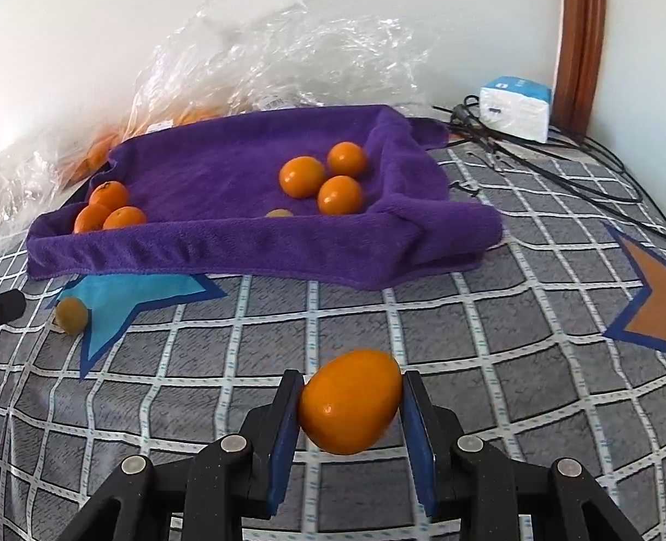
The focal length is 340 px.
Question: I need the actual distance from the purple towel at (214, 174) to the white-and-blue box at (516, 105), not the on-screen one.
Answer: 34.4 centimetres

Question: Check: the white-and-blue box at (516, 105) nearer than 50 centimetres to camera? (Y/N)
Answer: Y

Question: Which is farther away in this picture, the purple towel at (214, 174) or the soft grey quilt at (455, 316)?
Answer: The purple towel

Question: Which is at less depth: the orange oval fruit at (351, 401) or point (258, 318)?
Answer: The orange oval fruit at (351, 401)

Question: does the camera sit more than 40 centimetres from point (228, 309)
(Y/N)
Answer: N

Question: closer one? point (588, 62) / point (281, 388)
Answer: Point (281, 388)

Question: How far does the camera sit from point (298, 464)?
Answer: 12.3 centimetres

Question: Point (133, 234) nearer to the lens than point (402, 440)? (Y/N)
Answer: N

